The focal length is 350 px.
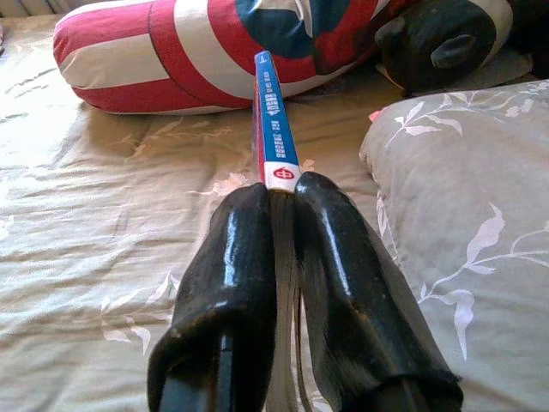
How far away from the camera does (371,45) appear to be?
60.5 cm

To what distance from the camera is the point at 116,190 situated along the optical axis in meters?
0.58

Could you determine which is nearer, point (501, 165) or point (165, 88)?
point (501, 165)

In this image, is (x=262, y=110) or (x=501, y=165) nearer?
(x=262, y=110)

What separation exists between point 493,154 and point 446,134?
0.06 metres

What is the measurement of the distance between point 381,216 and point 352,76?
36.3cm

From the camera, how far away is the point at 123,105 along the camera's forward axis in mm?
658

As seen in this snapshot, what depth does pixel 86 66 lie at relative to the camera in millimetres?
617

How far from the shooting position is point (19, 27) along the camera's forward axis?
3.803 ft

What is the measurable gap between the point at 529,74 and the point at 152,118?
76.1 cm

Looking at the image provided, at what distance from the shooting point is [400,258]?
0.39 m

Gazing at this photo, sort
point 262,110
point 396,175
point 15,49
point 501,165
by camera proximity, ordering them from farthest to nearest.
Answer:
point 15,49 → point 396,175 → point 501,165 → point 262,110

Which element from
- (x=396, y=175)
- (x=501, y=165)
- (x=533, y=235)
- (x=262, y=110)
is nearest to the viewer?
(x=262, y=110)

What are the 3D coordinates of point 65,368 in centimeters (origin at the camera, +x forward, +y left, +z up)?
(38.1, 22.8, -18.5)

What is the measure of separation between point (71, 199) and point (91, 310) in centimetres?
23.0

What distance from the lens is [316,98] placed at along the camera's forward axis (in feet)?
2.19

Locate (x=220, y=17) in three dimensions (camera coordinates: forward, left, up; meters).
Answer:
(0.553, 0.081, 0.300)

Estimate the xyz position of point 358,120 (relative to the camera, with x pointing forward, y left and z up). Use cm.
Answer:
(61.0, -15.6, 14.7)

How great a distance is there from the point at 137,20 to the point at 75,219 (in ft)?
1.15

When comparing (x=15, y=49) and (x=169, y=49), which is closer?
(x=169, y=49)

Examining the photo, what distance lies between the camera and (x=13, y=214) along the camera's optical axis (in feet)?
1.84

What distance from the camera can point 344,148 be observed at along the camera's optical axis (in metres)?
0.57

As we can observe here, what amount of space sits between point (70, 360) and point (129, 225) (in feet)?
0.64
